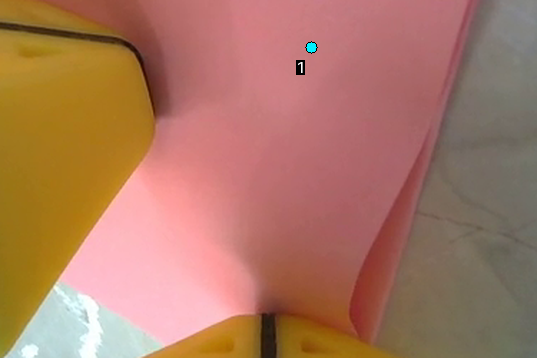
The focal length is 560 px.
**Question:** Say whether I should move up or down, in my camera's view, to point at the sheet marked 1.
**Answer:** Should be up.

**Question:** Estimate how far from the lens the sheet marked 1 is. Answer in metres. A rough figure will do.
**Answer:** 0.07 meters or so.

